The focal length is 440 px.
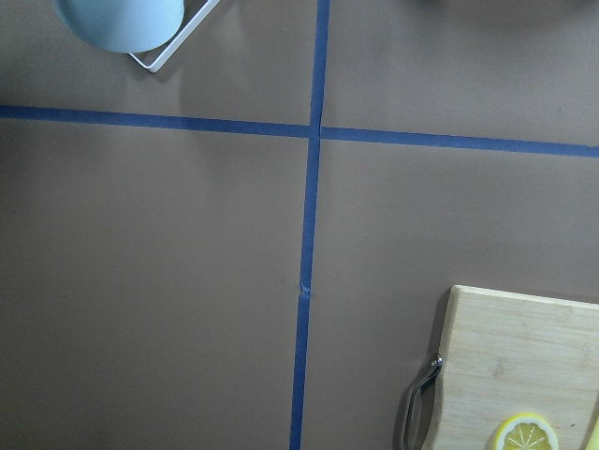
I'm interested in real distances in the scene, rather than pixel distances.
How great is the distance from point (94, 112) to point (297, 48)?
174 mm

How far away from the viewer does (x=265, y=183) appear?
0.37m

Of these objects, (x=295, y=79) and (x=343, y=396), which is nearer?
(x=295, y=79)

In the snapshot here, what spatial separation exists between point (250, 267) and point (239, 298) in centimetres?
2.9

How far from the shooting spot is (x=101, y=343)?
1.228 ft

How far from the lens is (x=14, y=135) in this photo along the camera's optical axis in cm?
35.5

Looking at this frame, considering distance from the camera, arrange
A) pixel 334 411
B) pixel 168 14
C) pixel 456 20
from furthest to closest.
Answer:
1. pixel 334 411
2. pixel 456 20
3. pixel 168 14

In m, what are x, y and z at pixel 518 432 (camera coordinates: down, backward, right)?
(0.173, -0.367, 0.184)

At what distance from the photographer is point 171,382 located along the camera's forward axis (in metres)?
0.38

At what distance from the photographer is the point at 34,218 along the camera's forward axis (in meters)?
0.36

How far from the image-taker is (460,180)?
0.37 metres

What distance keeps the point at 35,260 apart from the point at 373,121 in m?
0.31

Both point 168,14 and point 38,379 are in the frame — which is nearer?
point 168,14

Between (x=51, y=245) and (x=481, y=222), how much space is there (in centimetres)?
36.6

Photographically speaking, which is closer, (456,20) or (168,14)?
(168,14)

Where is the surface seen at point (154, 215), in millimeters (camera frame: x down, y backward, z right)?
(-10, -365, -122)

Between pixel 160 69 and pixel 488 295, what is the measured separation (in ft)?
1.08

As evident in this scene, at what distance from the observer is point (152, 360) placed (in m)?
0.38

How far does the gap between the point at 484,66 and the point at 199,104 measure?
0.782ft

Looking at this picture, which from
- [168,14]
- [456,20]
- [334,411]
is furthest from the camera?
[334,411]

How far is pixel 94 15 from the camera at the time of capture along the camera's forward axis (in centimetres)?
23.7

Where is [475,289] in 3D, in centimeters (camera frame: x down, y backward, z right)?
(5.3, -37.2, 15.0)

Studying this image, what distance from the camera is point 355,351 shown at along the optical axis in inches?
15.05
